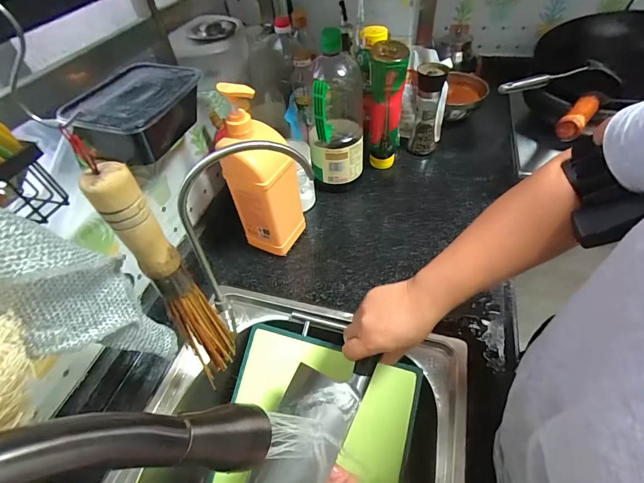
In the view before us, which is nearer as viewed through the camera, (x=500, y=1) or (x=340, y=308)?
(x=340, y=308)

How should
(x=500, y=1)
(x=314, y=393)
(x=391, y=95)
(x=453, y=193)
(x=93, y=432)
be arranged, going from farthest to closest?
(x=500, y=1) → (x=453, y=193) → (x=391, y=95) → (x=314, y=393) → (x=93, y=432)

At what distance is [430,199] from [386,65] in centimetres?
26.9

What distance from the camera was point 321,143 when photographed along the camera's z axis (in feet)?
2.146

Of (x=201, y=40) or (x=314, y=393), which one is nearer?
(x=314, y=393)

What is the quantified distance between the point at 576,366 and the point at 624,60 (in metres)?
0.802

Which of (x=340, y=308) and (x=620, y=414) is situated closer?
(x=620, y=414)

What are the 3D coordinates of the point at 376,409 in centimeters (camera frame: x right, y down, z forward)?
(7.4, 22.7, 46.5)

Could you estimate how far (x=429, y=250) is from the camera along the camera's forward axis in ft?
2.007

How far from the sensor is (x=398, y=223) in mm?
659

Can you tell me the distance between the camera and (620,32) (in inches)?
28.67

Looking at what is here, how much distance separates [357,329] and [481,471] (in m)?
0.230

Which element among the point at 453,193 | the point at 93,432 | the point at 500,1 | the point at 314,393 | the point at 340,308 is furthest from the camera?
the point at 500,1

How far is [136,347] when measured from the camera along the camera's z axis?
253mm

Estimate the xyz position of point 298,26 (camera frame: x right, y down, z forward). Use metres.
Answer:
(-0.052, -0.486, 0.778)

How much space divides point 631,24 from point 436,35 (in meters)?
0.496

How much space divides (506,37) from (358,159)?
64.5 centimetres

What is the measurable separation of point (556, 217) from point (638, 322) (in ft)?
0.510

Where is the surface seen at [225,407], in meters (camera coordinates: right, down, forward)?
(-0.077, 0.132, 0.273)

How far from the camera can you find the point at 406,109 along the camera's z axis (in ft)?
2.634

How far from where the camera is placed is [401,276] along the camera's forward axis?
577 millimetres

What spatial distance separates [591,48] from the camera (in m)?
0.748

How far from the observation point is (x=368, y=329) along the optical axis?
390mm
